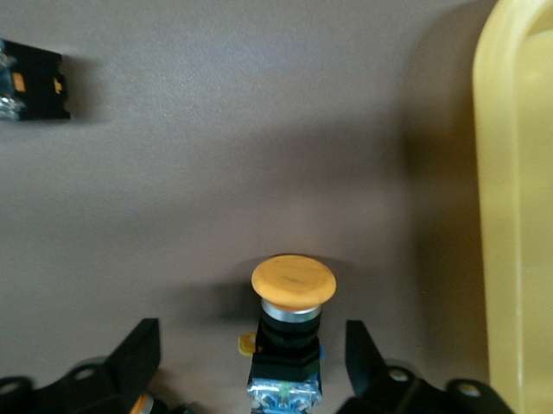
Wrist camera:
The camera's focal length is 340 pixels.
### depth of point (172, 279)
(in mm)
Roughly 182 mm

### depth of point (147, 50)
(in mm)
Roughly 152 mm

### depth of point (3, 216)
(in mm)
Roughly 178 mm

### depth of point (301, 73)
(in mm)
Roughly 150 mm

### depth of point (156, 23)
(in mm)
Roughly 148 mm

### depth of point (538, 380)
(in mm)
Roughly 185 mm

